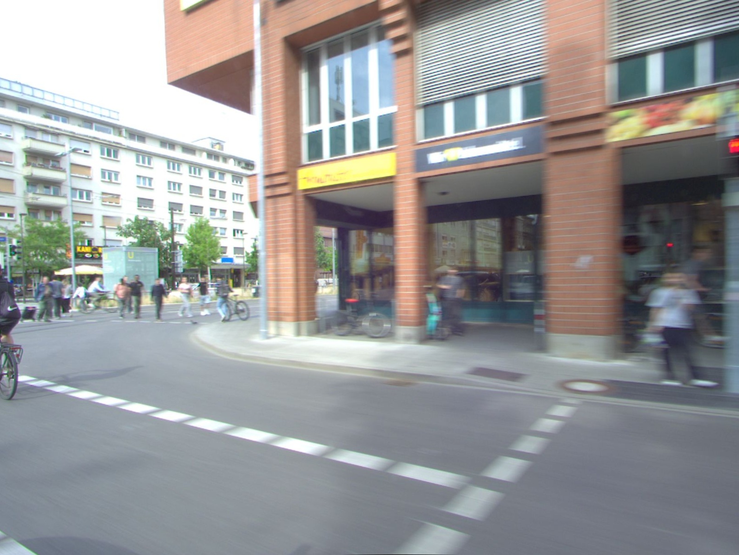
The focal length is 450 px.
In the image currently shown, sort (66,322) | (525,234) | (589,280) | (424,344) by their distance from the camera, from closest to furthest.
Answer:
(589,280) < (424,344) < (525,234) < (66,322)

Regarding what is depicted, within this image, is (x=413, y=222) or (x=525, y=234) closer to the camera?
(x=413, y=222)

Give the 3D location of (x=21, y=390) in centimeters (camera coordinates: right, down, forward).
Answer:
(-510, 159, 698)

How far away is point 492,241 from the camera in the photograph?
1327cm

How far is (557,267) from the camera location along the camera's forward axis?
325 inches

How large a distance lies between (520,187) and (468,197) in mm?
1794

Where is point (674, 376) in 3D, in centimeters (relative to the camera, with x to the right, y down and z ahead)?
(448, 140, 638)

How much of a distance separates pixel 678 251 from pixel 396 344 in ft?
23.7

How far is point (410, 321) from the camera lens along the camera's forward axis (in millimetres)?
10333

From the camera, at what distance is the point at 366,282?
52.0 feet

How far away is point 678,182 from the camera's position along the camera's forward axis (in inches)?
417

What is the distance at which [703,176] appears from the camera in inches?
400

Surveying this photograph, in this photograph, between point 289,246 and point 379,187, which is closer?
point 379,187

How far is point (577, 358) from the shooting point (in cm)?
805

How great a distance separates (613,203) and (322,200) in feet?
25.2

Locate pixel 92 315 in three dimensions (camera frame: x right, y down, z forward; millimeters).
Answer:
(-12659, 1681, 21619)

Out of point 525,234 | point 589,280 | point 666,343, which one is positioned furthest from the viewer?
point 525,234

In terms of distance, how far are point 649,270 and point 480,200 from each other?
15.8ft

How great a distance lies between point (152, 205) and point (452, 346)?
6251 cm

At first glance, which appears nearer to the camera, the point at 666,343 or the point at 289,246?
the point at 666,343

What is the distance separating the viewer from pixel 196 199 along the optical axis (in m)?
68.7

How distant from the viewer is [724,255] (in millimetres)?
10082

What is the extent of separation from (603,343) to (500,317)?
17.5 ft
